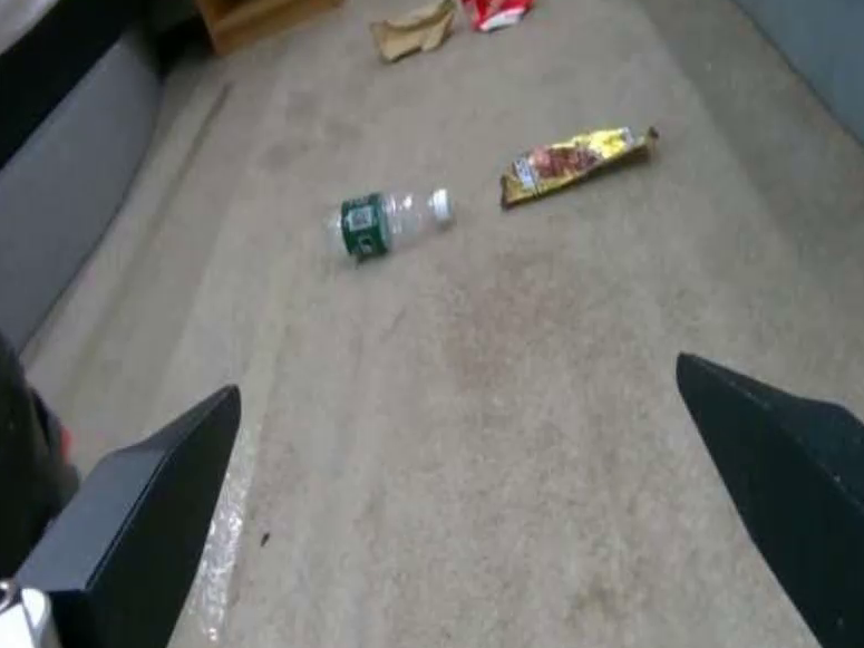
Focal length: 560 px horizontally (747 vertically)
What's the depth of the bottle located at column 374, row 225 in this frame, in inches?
29.2in
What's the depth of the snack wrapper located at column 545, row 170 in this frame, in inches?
29.3in
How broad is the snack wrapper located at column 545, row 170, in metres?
0.058m
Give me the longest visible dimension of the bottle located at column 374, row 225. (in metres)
0.167m
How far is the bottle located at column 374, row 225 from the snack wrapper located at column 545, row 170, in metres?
0.238m
